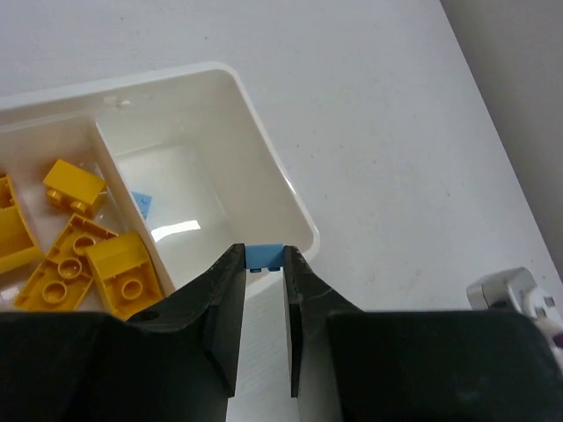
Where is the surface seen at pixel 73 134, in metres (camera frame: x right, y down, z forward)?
(-0.126, -0.049, 0.205)

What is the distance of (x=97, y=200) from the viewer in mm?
224

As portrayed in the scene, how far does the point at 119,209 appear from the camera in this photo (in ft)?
0.825

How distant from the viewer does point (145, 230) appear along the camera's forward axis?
0.669 feet

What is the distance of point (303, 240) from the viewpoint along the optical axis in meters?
0.226

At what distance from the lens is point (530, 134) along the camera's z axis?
0.535 m

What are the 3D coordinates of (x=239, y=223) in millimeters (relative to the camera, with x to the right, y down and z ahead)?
(-36, 6, 284)

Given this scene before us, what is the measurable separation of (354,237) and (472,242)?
195 mm

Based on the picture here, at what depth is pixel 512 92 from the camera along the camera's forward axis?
0.542 metres

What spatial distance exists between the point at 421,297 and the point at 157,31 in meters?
0.380

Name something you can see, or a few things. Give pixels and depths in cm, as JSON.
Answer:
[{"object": "tray", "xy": [273, 158], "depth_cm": 22.2}]

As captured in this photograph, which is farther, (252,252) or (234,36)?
(234,36)

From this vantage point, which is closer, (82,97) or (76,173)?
(82,97)

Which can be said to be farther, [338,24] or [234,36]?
[338,24]

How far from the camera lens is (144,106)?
0.709ft

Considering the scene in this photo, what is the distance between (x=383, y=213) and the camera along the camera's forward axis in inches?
15.12

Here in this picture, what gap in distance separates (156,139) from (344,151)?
20.2 centimetres

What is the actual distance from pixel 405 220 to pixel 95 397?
1.304ft
